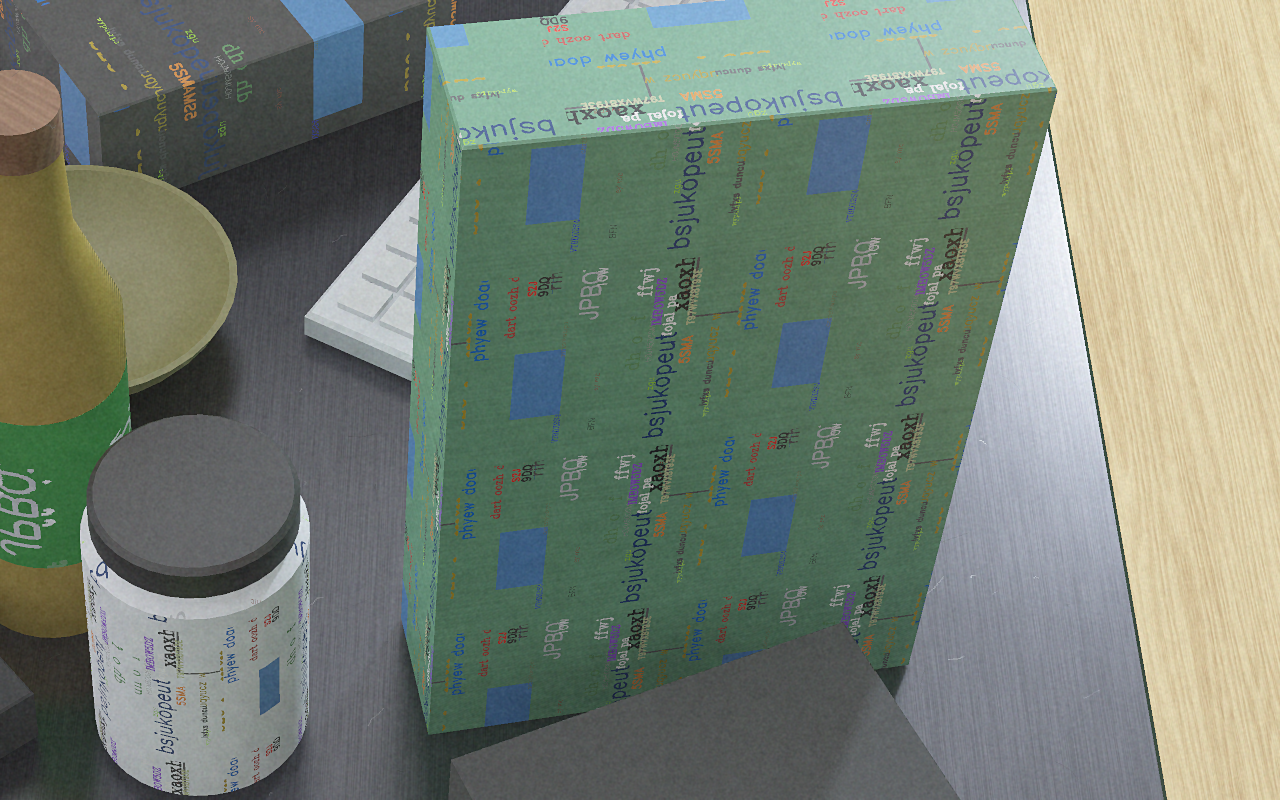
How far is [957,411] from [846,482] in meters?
0.045

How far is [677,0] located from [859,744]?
466 mm

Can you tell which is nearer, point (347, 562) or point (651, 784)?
point (651, 784)

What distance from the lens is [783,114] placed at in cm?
83.5

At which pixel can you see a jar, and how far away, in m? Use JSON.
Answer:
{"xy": [197, 603], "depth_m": 0.917}

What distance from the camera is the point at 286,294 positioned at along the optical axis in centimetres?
116.1

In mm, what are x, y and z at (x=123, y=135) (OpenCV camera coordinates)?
(-207, -106, 1156)

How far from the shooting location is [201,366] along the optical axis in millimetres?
1131

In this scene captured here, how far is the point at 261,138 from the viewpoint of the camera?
1203 millimetres

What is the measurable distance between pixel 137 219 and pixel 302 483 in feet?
0.467

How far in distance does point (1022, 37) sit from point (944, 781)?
234mm

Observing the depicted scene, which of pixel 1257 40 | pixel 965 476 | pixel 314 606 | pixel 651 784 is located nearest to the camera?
pixel 651 784

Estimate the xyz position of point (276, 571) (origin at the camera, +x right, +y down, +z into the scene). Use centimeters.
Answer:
(-11.7, 5.5, 92.9)

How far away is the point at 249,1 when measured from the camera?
1.194 metres

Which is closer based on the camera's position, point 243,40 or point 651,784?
point 651,784

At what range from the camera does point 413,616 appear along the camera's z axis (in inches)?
40.28

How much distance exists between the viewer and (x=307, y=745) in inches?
39.97

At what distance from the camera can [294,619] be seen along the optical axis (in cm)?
95.2
